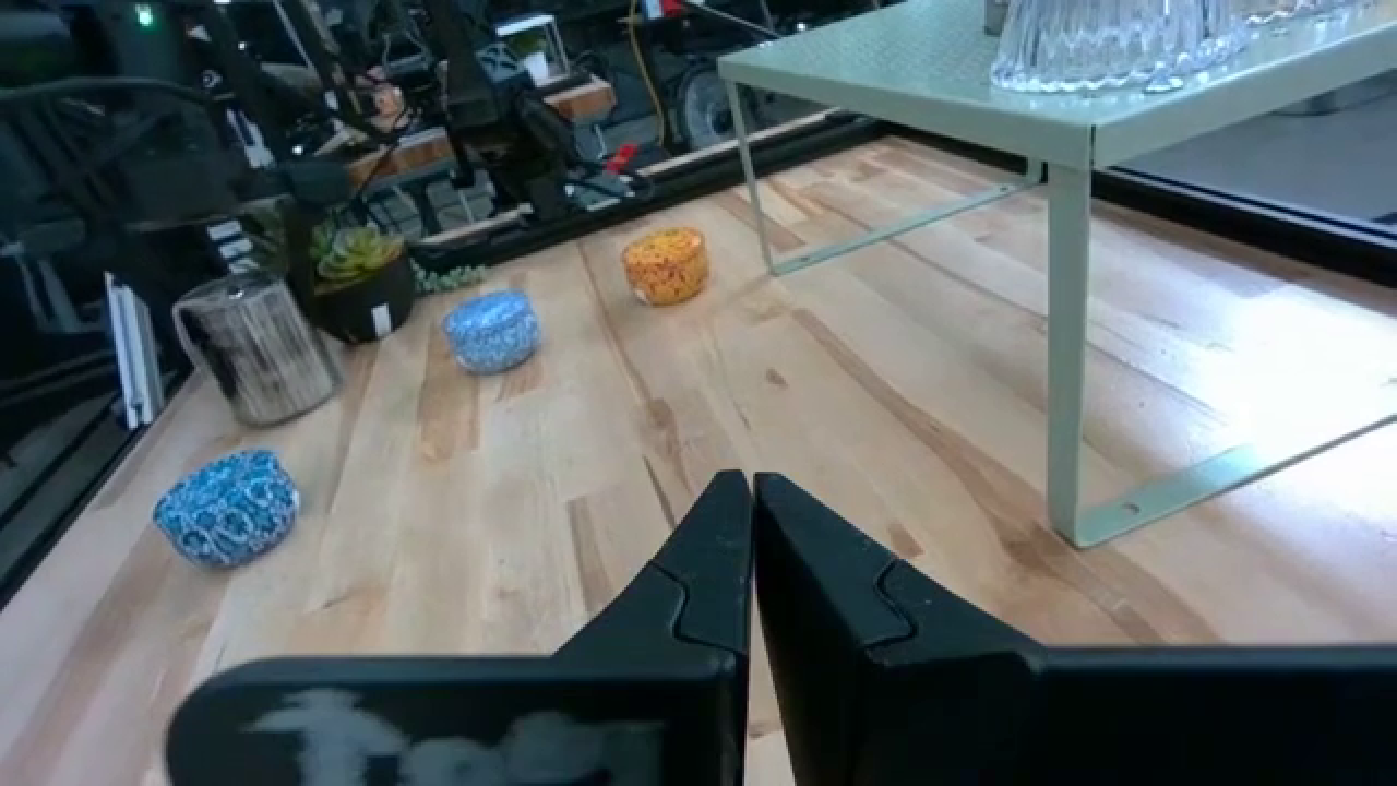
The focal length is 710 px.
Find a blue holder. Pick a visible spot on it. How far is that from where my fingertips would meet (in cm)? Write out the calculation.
Where the fingertips would meet: at (764, 511), depth ≈ 10.9 cm
Blue holder: at (225, 514), depth ≈ 35.6 cm
Ahead = object depth - fingertip depth = 35.6 - 10.9 = 24.7 cm
Right of the fingertips ≈ -24.9 cm
Down from the fingertips ≈ 4.4 cm
Straight-line distance = sqrt(ahead^2 + right^2 + down^2) = sqrt(24.7^2 + (-24.9)^2 + 4.4^2) = 35.3 cm
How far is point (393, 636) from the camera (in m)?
0.30
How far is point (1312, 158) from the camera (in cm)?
230.0
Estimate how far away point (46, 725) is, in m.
0.30
